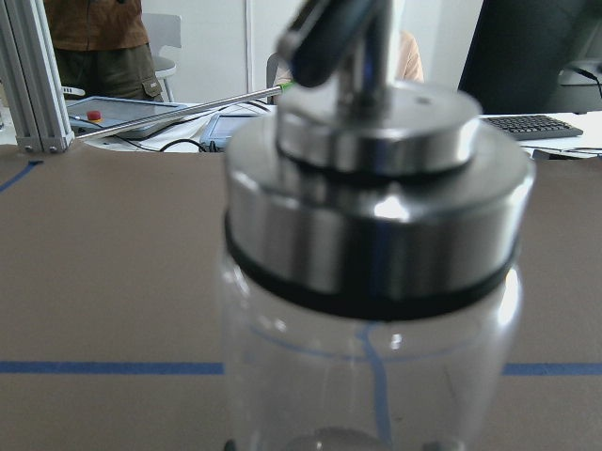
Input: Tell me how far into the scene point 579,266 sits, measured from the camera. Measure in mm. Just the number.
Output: 403
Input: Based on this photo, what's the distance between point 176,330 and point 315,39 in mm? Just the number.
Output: 217
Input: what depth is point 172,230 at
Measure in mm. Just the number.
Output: 435
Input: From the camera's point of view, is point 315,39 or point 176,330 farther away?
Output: point 176,330
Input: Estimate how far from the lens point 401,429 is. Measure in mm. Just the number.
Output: 243
